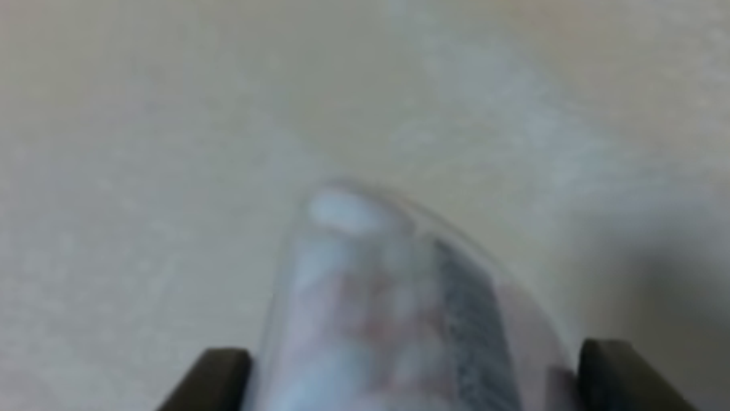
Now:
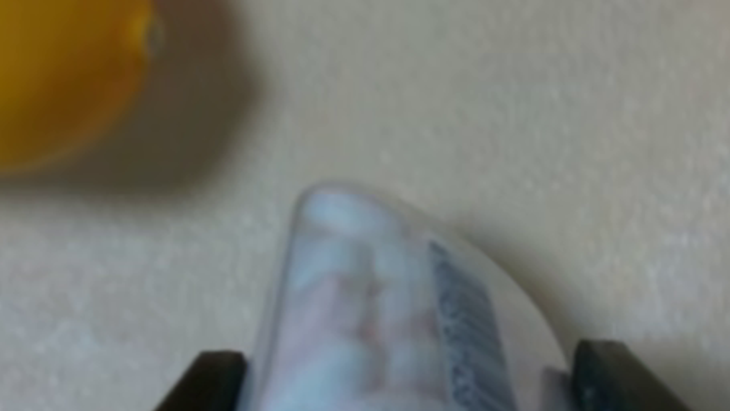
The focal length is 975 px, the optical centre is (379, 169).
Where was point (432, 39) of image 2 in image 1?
out of view
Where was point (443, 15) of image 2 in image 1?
out of view
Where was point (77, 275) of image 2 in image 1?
out of view
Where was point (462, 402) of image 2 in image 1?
moved
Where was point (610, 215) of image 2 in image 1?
out of view
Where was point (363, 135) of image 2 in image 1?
out of view
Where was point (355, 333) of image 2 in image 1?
moved
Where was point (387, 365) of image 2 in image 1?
moved
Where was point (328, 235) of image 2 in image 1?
moved
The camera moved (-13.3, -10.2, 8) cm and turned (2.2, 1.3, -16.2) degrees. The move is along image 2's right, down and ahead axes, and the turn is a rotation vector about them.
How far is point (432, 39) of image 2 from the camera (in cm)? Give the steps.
Match in image 1: out of view, so can't triangulate
Depth by eye ≈ 14.5 cm
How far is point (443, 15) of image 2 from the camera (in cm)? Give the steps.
Match in image 1: out of view, so can't triangulate
Depth by eye ≈ 14.4 cm
